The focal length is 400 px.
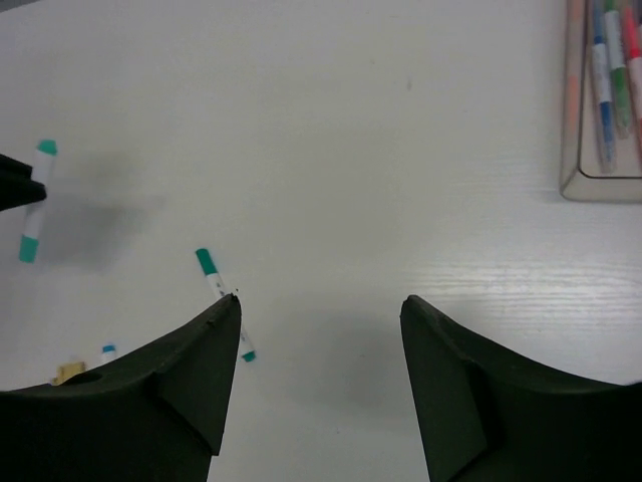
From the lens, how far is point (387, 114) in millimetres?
364

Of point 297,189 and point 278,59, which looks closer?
point 297,189

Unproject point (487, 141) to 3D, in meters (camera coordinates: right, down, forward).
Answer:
(0.135, -0.089, 0.333)

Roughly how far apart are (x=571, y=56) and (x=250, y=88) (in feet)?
0.974

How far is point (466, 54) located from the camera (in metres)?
0.349

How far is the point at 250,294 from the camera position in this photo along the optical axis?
380 mm

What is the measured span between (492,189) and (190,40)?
1.226 ft

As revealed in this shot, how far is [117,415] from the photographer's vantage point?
0.197 feet

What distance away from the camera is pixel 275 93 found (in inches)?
15.96

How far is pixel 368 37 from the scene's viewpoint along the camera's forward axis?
381mm

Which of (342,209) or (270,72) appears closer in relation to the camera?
(342,209)

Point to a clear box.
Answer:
(601, 190)

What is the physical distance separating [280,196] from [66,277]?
28.3 centimetres

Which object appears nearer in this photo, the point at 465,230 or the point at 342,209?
the point at 465,230

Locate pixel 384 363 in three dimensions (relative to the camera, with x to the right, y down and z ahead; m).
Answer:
(0.048, 0.099, 0.332)

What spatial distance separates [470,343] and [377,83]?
329 mm

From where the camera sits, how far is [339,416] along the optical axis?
1.107 ft

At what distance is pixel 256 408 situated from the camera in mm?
362
